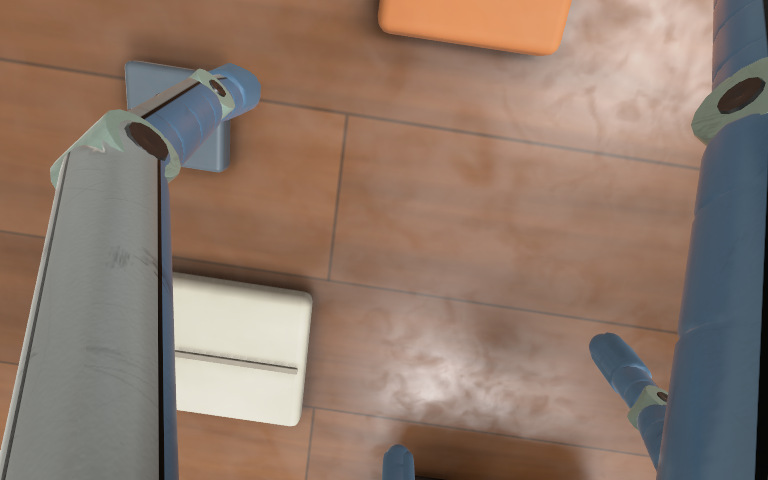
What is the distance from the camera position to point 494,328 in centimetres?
38.0

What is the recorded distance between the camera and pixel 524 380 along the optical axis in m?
0.398

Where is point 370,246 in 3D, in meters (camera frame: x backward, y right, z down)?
(-0.356, -0.011, 0.005)

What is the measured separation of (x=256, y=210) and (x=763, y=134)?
0.333 m

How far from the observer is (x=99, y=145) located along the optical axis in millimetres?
65

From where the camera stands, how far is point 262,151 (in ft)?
1.088

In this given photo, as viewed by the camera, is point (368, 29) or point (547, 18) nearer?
point (547, 18)

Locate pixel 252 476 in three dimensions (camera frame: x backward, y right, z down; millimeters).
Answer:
(-456, -140, 252)

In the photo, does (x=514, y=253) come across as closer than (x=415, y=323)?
Yes

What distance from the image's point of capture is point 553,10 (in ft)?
0.871

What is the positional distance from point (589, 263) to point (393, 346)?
0.183 m

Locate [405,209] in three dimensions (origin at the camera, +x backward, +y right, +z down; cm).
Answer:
(-34.4, 1.7, -2.4)

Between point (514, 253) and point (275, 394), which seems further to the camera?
point (275, 394)

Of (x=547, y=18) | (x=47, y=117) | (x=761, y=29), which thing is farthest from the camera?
(x=47, y=117)

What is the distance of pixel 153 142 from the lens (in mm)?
71

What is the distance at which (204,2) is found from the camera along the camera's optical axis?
0.972 ft

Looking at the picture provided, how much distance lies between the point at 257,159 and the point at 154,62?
3.85 inches

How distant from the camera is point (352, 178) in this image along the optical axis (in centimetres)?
33.7

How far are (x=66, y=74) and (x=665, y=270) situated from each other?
492 millimetres

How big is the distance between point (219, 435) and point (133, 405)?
458 mm

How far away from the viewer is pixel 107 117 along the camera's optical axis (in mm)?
66

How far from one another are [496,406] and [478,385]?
31mm

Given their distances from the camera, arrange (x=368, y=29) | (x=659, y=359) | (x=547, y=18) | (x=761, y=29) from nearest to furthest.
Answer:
(x=761, y=29) < (x=547, y=18) < (x=368, y=29) < (x=659, y=359)
